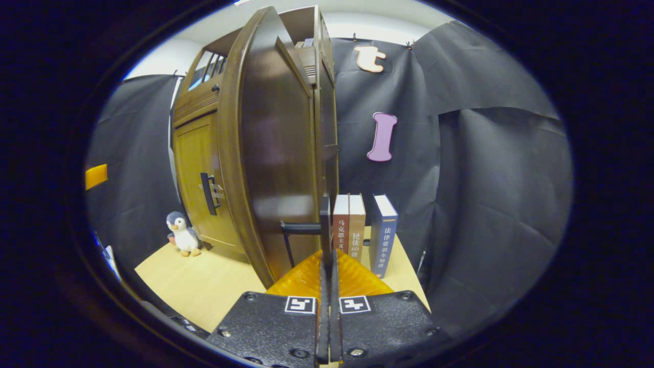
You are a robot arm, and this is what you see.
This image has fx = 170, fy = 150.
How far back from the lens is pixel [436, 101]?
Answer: Roughly 61.1 centimeters.
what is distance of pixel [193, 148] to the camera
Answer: Around 36.9 centimeters.
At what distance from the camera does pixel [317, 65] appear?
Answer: It's 26.5 centimeters away.
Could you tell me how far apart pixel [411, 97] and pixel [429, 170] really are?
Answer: Roughly 50.7 centimeters in a straight line.
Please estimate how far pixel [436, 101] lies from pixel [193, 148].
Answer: Straight line: 109.4 centimeters.
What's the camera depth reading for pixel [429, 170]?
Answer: Estimated at 83.0 centimeters.
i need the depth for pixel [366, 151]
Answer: Close to 83.5 centimeters.
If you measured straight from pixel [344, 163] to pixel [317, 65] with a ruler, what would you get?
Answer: About 63.1 centimeters apart.
